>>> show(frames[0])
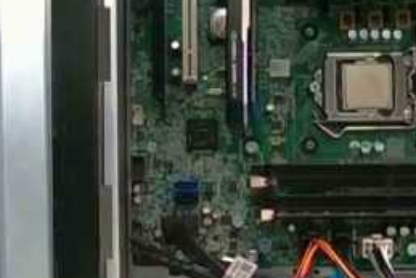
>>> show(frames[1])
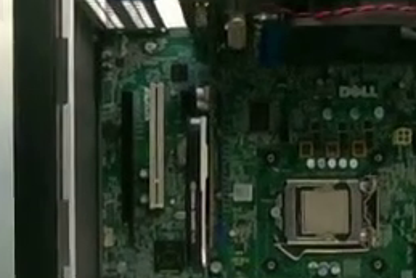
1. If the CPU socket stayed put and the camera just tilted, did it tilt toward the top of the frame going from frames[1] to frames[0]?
no
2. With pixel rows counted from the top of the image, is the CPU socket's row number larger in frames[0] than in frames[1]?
no
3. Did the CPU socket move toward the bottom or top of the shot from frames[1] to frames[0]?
top
